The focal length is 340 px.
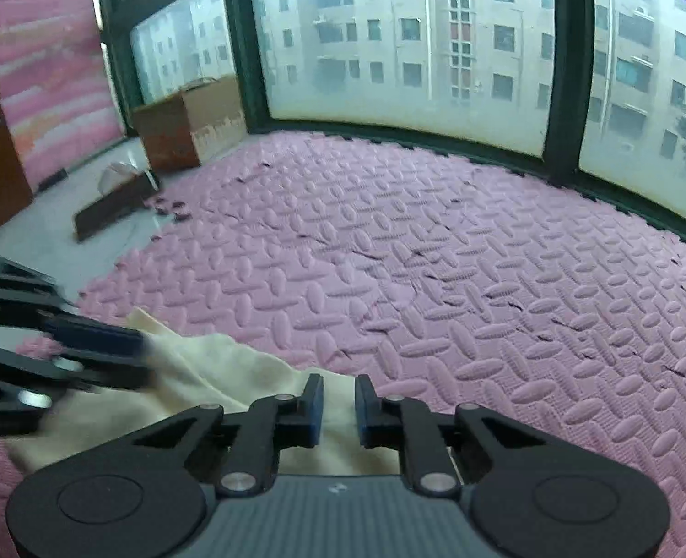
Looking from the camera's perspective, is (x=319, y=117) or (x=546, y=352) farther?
(x=319, y=117)

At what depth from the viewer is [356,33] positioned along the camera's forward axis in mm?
480

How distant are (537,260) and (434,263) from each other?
0.100 m

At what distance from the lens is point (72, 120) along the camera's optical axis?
74.9cm

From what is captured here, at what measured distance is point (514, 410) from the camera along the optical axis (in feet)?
0.559

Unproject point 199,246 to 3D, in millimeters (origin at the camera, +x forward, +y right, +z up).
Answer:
(331, -149, 35)

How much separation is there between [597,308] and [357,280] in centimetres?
20.5

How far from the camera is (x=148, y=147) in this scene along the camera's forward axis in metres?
0.569

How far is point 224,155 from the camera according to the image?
2.002 ft

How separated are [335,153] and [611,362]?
0.447 meters

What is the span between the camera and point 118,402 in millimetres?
156

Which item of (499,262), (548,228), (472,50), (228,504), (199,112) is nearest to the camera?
(228,504)

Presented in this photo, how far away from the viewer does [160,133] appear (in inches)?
21.31

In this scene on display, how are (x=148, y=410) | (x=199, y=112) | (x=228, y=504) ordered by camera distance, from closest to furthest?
1. (x=228, y=504)
2. (x=148, y=410)
3. (x=199, y=112)

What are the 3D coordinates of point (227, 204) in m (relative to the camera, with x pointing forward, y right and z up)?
(0.399, -0.143, 0.094)

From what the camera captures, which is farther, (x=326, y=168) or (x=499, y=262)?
(x=326, y=168)

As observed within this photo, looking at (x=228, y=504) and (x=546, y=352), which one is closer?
(x=228, y=504)

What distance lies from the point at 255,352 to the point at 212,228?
0.740ft

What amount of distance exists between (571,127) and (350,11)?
15.93 inches

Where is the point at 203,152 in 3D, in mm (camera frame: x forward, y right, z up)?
(570, -259, 240)

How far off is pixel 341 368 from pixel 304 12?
2.081 feet

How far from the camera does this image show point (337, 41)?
1.666 feet

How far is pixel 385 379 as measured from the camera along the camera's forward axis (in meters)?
0.196
